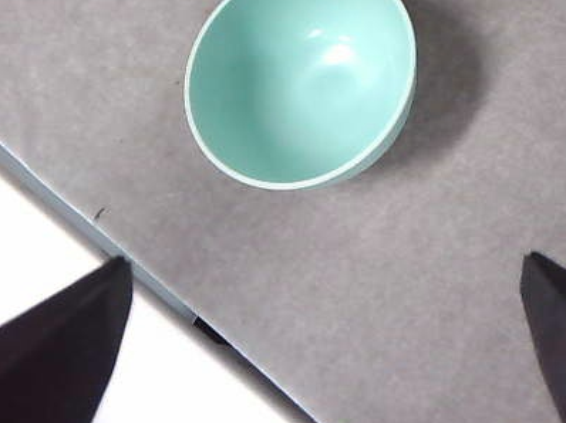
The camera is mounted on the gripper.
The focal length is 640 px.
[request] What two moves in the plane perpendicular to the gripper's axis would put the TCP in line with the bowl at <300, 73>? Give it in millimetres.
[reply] Left by 15 millimetres and down by 34 millimetres.
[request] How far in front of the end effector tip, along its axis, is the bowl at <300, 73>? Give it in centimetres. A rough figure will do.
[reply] 25 centimetres.
